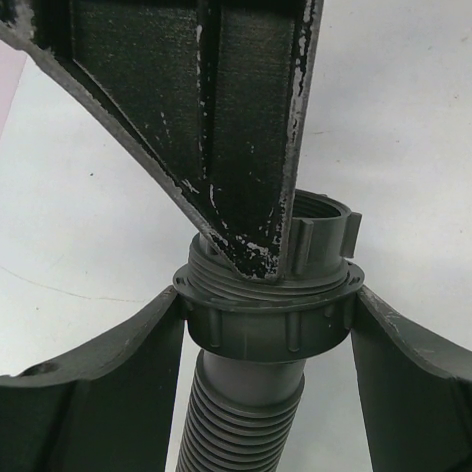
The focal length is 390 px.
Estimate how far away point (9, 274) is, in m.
0.411
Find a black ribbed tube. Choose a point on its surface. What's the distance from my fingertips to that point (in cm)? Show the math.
Where the fingertips would meet: pixel (265, 281), depth ~ 14.9 cm
Black ribbed tube: pixel (230, 436), depth ~ 14.1 cm
Forward = object depth - fingertip depth = 14.1 - 14.9 = -0.8 cm
Right of the fingertips ~ -1.3 cm
Down from the fingertips ~ 5.6 cm
Distance = sqrt(forward**2 + right**2 + down**2) = sqrt((-0.8)**2 + (-1.3)**2 + 5.6**2) = 5.8 cm
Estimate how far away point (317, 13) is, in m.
0.072
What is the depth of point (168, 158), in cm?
8.9
